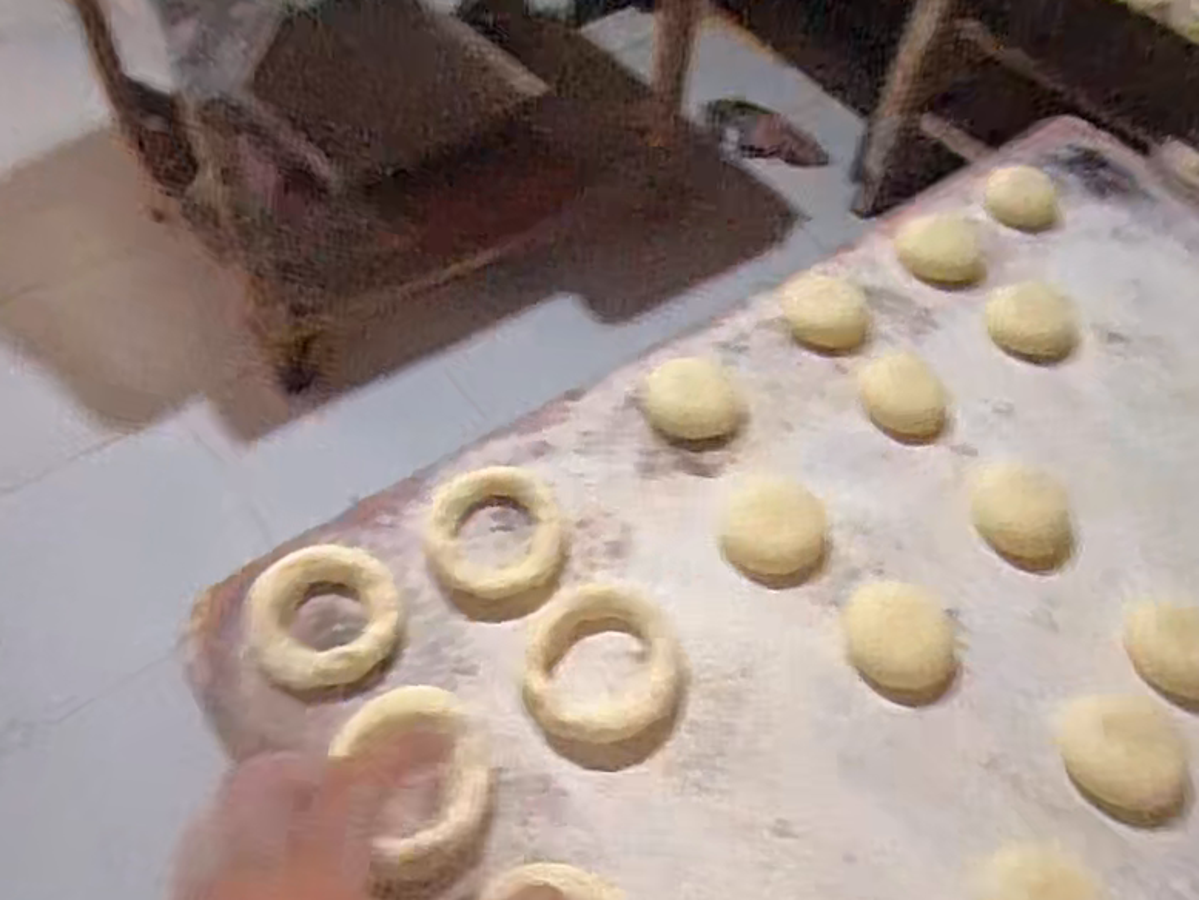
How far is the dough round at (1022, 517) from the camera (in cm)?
44.1
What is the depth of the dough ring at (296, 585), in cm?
39.2
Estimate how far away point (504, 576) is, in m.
0.41
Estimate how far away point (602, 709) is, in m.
0.39
